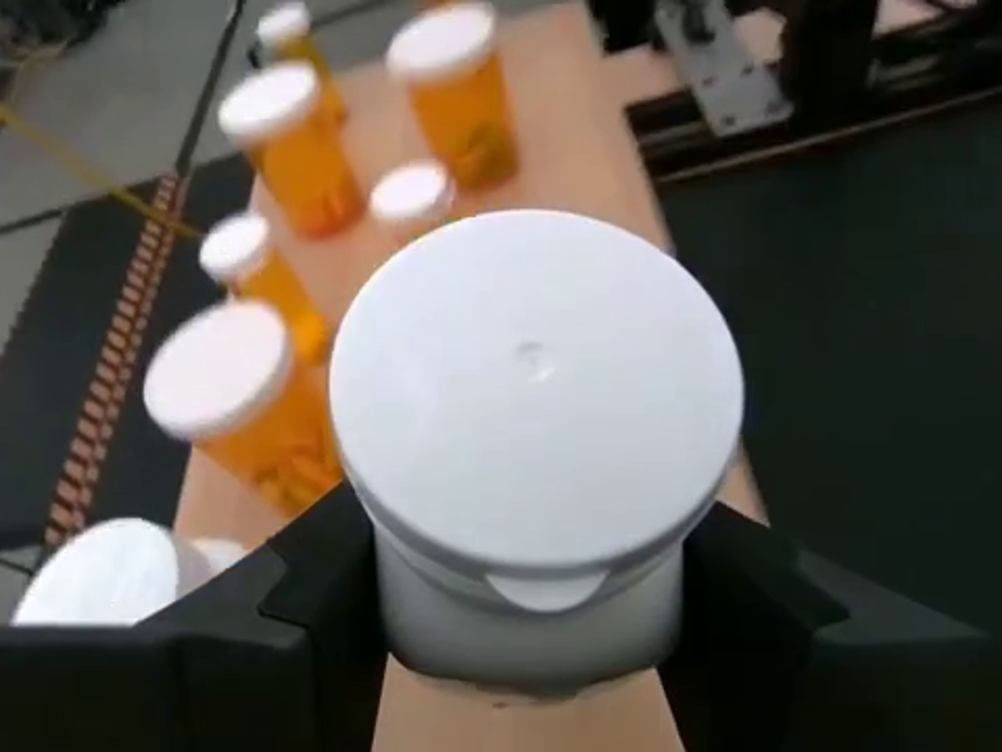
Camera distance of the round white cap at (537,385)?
69 millimeters.
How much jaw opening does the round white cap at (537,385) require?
42 millimeters.
